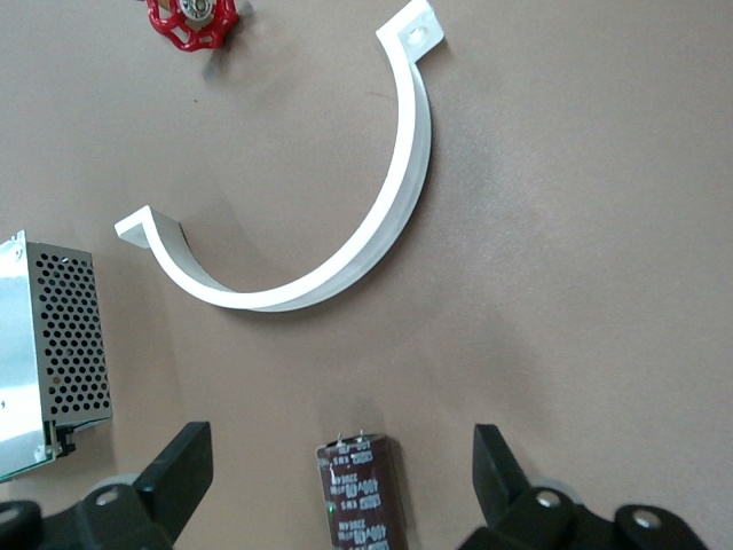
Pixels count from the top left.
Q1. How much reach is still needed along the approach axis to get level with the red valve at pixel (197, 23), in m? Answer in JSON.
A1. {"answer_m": 0.098}

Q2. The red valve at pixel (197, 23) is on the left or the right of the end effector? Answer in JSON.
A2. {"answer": "left"}

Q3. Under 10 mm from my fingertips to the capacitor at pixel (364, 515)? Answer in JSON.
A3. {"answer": false}

